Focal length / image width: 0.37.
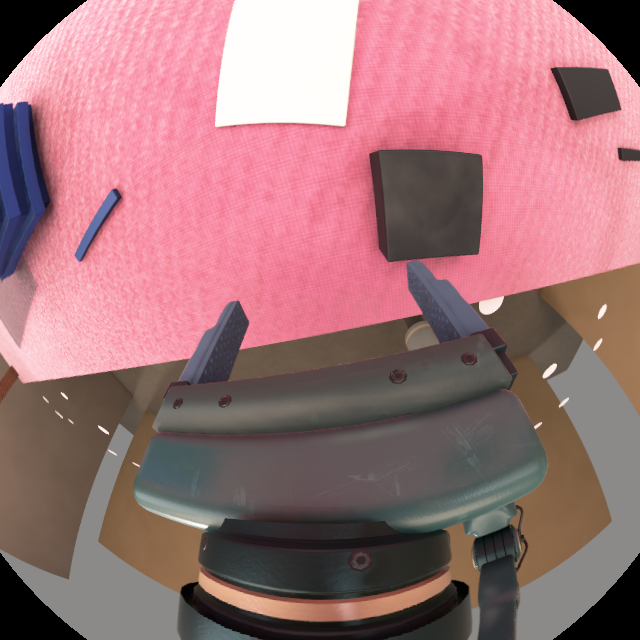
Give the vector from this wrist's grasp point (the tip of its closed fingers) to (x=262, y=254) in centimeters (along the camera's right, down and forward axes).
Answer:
(-5.6, -4.5, 6.5)

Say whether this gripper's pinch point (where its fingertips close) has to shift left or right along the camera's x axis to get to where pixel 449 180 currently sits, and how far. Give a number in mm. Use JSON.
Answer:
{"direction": "right", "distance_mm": 97}

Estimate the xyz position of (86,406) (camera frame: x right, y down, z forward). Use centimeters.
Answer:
(-188.9, 70.0, 117.1)

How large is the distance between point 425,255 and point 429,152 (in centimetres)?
8.5

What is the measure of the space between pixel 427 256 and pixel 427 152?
0.085 m

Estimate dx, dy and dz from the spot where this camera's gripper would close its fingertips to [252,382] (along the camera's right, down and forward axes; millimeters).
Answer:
(-22, 36, -82)

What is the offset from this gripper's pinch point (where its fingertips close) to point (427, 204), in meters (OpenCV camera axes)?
(0.081, -0.071, 0.003)

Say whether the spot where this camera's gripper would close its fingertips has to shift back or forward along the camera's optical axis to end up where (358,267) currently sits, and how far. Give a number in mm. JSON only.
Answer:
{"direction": "forward", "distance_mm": 73}

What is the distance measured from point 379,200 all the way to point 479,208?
8.7 centimetres

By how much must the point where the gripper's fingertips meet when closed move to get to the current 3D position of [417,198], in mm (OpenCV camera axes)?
(72, -74, 1)

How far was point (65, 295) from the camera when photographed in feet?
0.765

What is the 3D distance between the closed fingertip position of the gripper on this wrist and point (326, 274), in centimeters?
8.3

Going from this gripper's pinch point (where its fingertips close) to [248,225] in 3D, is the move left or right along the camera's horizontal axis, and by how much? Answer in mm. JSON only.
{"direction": "left", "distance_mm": 67}

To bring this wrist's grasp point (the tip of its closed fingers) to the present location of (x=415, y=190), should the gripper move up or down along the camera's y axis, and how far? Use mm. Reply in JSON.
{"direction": "up", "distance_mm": 79}

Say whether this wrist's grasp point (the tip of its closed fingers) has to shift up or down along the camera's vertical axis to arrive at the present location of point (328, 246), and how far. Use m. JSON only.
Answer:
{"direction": "up", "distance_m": 0.051}

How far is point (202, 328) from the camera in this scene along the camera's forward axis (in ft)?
0.884

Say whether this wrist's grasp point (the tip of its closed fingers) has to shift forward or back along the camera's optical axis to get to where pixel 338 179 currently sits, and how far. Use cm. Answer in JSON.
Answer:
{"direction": "forward", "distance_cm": 2.5}

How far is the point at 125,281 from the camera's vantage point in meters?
0.227

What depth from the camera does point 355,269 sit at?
0.742ft

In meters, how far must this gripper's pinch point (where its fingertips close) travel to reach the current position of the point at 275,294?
0.103
